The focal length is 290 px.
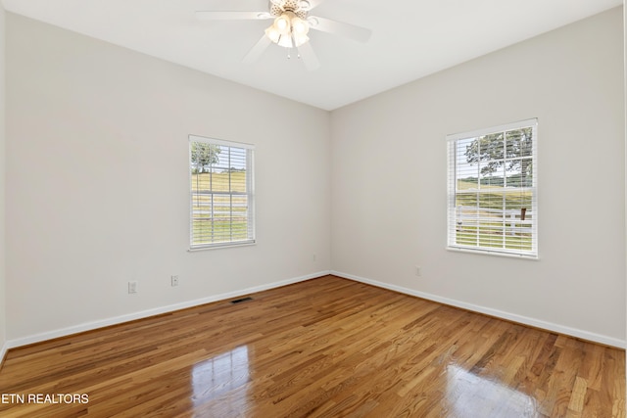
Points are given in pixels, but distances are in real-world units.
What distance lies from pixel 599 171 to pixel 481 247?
1270 millimetres

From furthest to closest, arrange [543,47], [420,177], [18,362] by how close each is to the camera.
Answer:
[420,177], [543,47], [18,362]

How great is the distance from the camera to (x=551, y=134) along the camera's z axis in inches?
113

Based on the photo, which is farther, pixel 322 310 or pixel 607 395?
pixel 322 310

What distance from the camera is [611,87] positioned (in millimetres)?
2543

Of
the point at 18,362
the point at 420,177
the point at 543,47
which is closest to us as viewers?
the point at 18,362

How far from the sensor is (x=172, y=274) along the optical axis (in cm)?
348

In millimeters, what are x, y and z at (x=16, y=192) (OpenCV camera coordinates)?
(-2651, -149, 2580)

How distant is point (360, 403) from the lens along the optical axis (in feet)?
6.09

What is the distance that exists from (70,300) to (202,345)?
1.42 metres

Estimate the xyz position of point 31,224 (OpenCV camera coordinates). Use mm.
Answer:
(-2582, 144, 2652)

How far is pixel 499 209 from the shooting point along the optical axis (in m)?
3.26

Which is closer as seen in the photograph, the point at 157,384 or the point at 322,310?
the point at 157,384

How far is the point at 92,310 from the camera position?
295 cm

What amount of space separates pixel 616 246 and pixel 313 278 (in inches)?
146

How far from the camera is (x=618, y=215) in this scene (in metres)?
2.51

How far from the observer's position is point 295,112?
4.73 meters

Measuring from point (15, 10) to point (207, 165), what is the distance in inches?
83.1

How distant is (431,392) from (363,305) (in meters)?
1.70

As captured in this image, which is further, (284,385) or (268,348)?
(268,348)

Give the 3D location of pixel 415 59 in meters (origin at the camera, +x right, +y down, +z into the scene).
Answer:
(1.20, -1.75, 3.38)

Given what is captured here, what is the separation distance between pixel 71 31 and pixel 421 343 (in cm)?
450

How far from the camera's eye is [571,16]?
2641mm
